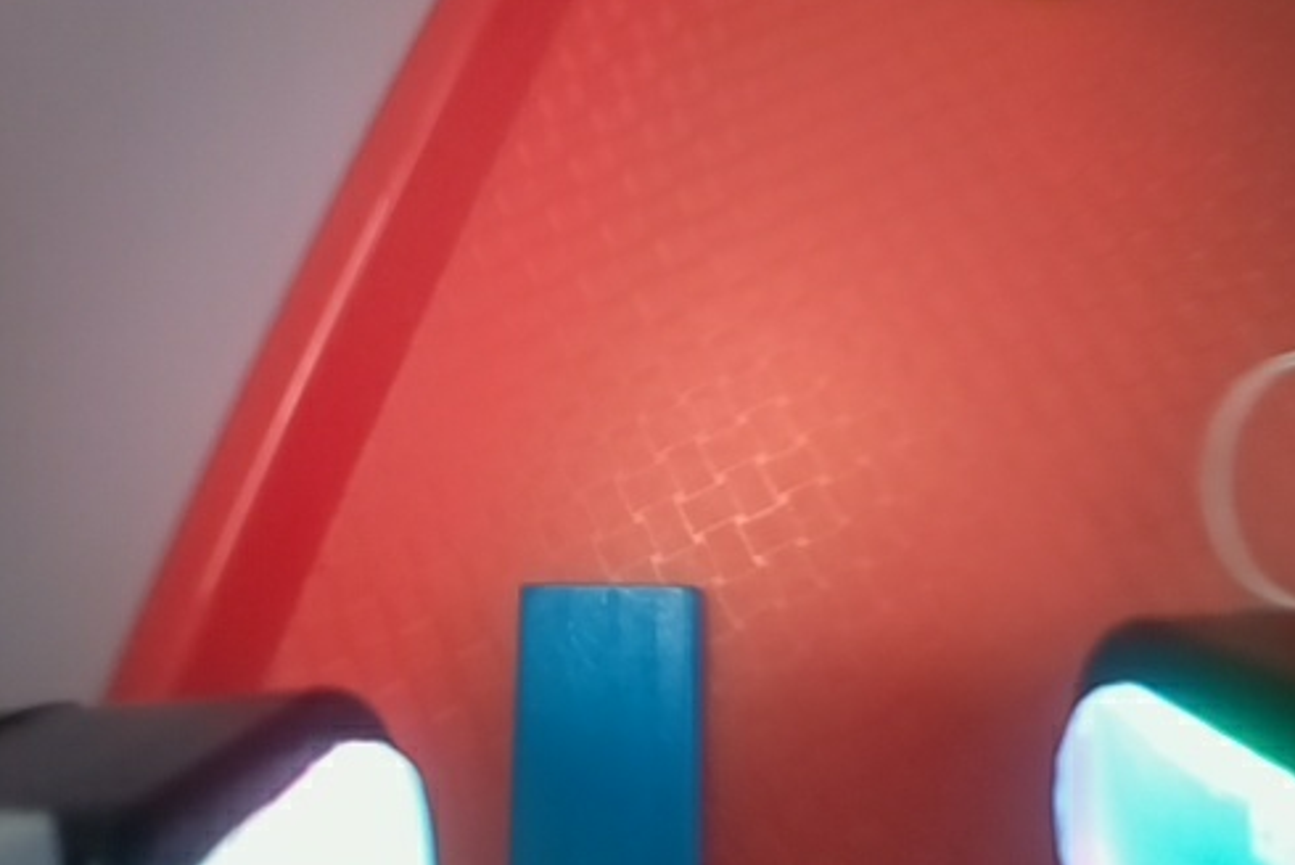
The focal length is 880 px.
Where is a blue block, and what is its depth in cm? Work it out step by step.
Location: (606, 779)
Edge pixels: (513, 785), (698, 789)
Size in the image = sqrt((698 - 513)^2 + (789 - 785)^2) = 185 px
Actual size ≈ 2.8 cm
Distance = focal length * actual size / size in the image = 880 * 2.8 / 185 = 13.3 cm
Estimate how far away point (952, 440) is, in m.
0.152
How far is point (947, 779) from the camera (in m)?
0.141
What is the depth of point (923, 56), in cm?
16.7
